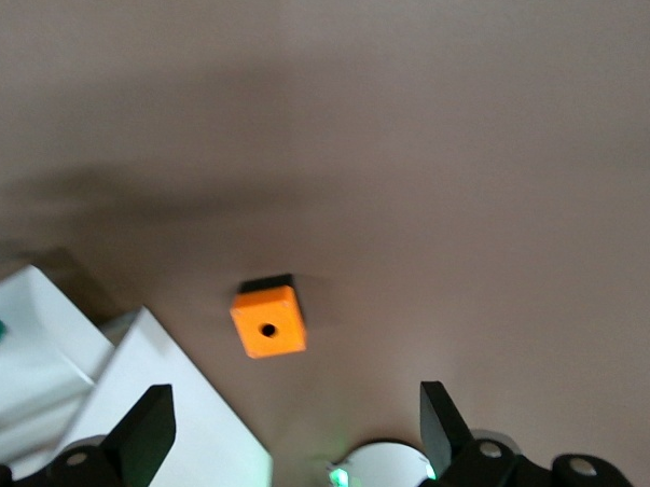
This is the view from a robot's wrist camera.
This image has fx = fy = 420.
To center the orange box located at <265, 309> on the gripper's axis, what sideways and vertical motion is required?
The gripper should go 2.2in left and 2.6in down.
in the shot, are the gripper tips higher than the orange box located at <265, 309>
No.
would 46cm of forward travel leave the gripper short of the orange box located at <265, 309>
no
